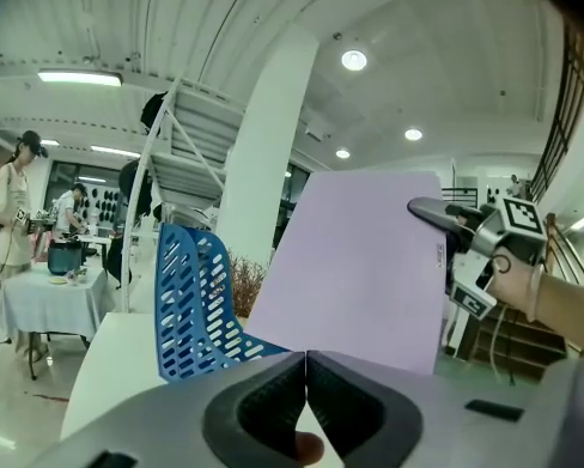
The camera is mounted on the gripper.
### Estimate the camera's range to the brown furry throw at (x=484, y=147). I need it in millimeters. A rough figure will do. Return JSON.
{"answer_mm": null}

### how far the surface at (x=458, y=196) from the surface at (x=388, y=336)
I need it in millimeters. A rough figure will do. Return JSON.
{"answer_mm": 6874}

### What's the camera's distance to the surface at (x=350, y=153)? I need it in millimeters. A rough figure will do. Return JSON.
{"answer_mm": 7162}

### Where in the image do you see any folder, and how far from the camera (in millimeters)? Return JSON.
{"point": [360, 275], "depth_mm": 217}

